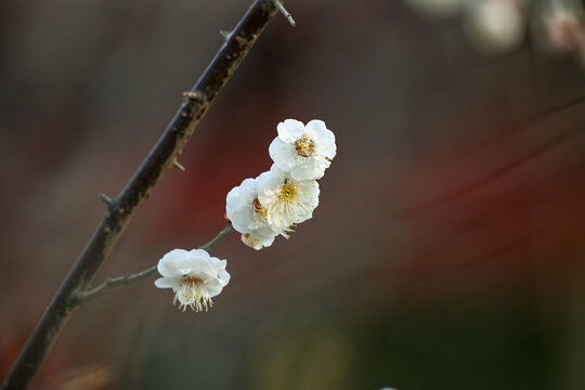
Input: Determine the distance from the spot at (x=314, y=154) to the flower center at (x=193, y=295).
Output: 63 millimetres or so.
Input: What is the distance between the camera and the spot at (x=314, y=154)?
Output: About 288 millimetres.
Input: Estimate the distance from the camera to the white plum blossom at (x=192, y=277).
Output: Depth: 293 millimetres.
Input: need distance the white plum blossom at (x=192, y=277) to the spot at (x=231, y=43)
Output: It comes to 82 millimetres.
